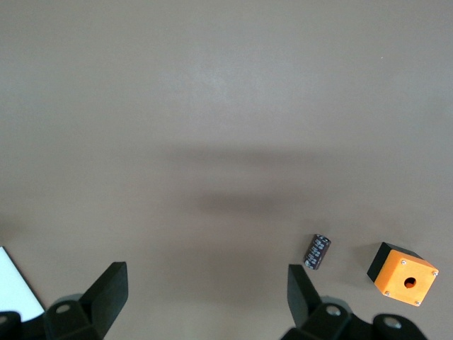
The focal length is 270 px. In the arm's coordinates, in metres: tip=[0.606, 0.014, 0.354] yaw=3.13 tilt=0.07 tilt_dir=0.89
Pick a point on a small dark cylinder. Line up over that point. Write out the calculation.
Small dark cylinder: at (319, 251)
Spot straight below the gripper: (229, 170)
Error right in the picture ≈ 0.169 m
Error up in the picture ≈ -0.150 m
Picture right, in the arm's axes = (cos(yaw), sin(yaw)) = (cos(3.13), sin(3.13)) = (-1.000, 0.012)
Picture up, in the arm's axes = (-sin(yaw), cos(yaw)) = (-0.012, -1.000)
Move = error right × picture right + error up × picture up = 0.169 × (-1.000, 0.012) + (-0.150) × (-0.012, -1.000) = (-0.167, 0.152) m
Target = tip + move = (0.606, 0.014) + (-0.167, 0.152) = (0.439, 0.166) m
Length of the move = √((-0.167)² + 0.152²) = 0.226 m
Lined up before the move (within 0.02 m)? 0.226 ≥ 0.02, so no
